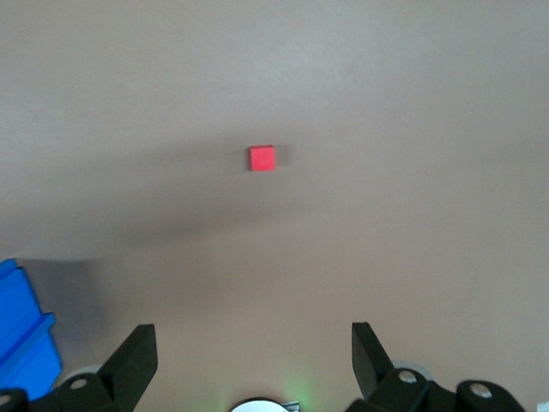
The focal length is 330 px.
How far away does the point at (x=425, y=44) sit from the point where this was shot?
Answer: 50.4 cm.
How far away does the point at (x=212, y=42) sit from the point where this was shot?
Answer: 48.6 cm.
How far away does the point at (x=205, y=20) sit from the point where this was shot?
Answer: 47.7 cm.
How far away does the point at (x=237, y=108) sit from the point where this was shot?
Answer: 51.8 cm.
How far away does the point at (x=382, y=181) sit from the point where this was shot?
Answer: 56.9 cm.
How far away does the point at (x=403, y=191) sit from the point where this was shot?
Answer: 57.6 cm.
